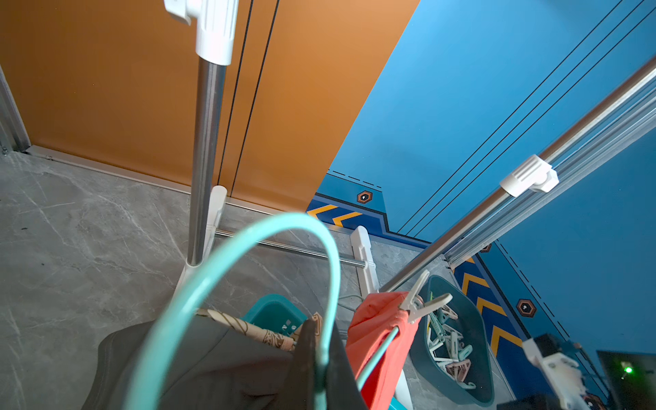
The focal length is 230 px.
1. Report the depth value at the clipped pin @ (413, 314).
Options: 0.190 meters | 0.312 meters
0.190 meters
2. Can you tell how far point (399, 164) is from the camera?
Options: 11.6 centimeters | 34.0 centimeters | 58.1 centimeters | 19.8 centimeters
58.1 centimeters
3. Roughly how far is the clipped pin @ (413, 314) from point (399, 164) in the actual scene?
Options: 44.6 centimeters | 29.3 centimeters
44.6 centimeters
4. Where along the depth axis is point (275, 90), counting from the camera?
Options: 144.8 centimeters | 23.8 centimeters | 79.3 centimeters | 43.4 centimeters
43.4 centimeters
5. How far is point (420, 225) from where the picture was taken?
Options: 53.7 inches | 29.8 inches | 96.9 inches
29.8 inches
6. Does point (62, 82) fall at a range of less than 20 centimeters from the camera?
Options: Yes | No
No
